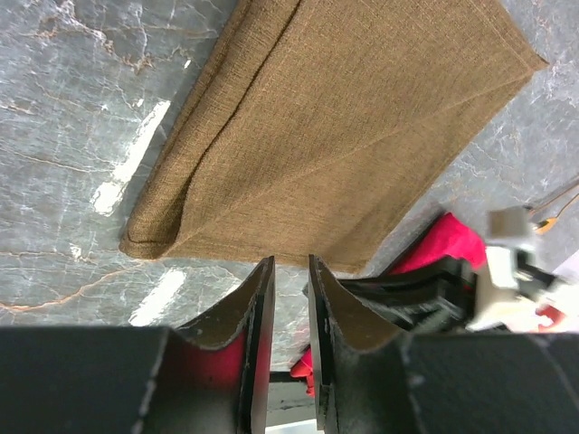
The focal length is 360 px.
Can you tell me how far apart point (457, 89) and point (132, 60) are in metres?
0.217

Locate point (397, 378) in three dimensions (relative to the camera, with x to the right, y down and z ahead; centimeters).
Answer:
(1.3, 2.0, 4.4)

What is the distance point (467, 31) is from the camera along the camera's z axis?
0.227 metres

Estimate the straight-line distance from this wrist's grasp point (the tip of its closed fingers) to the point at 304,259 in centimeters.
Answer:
16.6

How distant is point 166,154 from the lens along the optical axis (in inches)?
7.45

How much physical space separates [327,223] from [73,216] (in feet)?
0.601

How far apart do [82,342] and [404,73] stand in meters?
0.239

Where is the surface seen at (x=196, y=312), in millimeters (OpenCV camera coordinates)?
(-83, 79, 298)

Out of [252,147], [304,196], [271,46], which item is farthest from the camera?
[304,196]

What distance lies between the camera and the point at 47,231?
0.634ft

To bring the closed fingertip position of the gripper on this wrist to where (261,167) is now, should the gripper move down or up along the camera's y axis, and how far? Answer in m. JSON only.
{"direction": "up", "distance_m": 0.051}

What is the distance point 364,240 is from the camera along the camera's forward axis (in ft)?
1.122

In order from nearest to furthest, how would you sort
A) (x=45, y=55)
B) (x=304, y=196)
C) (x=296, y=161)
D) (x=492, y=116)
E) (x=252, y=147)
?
1. (x=45, y=55)
2. (x=252, y=147)
3. (x=296, y=161)
4. (x=304, y=196)
5. (x=492, y=116)

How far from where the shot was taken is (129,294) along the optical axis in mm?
250

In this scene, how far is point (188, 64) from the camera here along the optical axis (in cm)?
17.3

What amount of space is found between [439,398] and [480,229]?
19.31 inches

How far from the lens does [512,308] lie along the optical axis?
0.216m

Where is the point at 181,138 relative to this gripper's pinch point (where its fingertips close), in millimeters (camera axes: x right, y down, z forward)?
(-57, -60, 33)

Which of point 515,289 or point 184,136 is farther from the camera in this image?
point 515,289

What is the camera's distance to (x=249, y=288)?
0.105 meters

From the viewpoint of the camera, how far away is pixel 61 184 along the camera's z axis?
18.1cm

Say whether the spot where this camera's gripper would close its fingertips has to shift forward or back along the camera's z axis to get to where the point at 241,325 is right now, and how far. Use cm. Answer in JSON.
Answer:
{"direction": "back", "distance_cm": 7.1}

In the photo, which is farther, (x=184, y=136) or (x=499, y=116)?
(x=499, y=116)

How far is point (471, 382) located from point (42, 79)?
186mm

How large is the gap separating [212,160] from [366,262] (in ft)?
0.719

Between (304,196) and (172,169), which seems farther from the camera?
(304,196)

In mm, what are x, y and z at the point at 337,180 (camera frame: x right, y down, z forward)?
(33, -29, 271)
